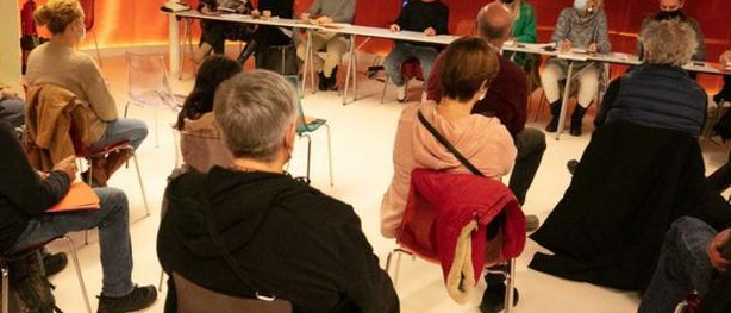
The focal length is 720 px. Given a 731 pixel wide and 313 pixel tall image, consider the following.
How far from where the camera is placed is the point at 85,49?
8811 millimetres

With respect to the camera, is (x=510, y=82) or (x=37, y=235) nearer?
(x=37, y=235)

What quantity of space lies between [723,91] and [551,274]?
3515 mm

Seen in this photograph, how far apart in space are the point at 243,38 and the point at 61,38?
467 cm

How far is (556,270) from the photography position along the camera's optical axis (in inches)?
154

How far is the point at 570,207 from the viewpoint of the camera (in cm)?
384

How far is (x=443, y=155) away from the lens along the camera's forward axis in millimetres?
2740

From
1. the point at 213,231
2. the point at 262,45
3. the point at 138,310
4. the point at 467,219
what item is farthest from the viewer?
the point at 262,45

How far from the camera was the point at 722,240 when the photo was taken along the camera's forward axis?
8.39 ft

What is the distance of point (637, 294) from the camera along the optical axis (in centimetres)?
384

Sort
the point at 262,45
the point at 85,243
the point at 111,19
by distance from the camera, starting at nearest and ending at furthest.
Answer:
the point at 85,243 → the point at 262,45 → the point at 111,19

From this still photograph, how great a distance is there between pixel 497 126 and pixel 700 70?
3.65m

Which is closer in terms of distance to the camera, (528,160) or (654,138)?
(654,138)

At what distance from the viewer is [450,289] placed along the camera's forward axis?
250 cm

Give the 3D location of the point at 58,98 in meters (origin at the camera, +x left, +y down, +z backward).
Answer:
(1.48, -0.28, -3.31)

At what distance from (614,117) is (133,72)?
306cm

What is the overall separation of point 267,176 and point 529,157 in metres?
2.72

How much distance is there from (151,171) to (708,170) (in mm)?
4291

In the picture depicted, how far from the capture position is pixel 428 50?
7144mm

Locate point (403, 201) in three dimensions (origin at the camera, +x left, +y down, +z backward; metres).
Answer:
(-0.14, 0.18, -2.96)

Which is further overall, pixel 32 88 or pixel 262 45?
pixel 262 45

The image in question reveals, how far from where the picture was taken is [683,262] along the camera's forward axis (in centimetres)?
301

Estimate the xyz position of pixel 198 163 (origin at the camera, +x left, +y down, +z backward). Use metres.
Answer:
(0.79, 0.03, -3.33)
